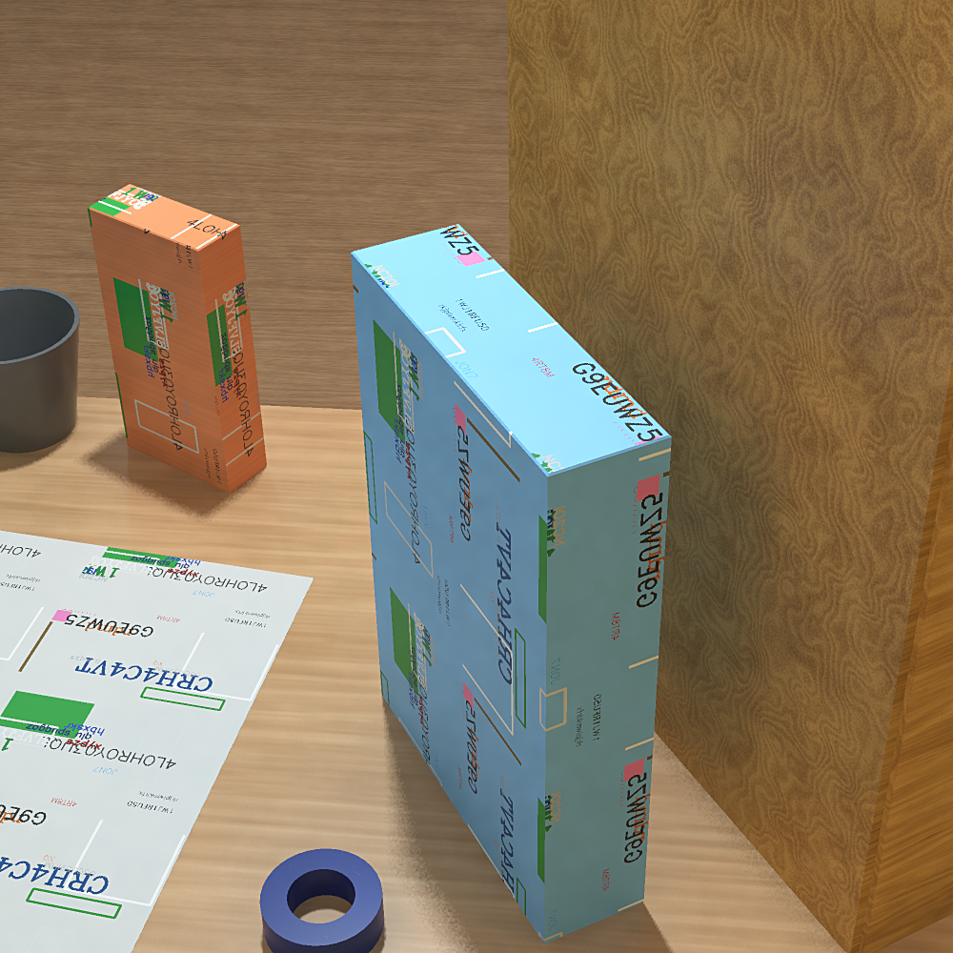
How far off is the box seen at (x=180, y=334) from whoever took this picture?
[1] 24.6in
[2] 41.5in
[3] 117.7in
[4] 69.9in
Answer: [2] 41.5in
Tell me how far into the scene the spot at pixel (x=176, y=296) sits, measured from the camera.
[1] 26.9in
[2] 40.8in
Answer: [2] 40.8in
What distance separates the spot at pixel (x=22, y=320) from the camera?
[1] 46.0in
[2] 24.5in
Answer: [1] 46.0in
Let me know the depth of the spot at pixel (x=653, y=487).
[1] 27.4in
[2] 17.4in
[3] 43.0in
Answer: [1] 27.4in
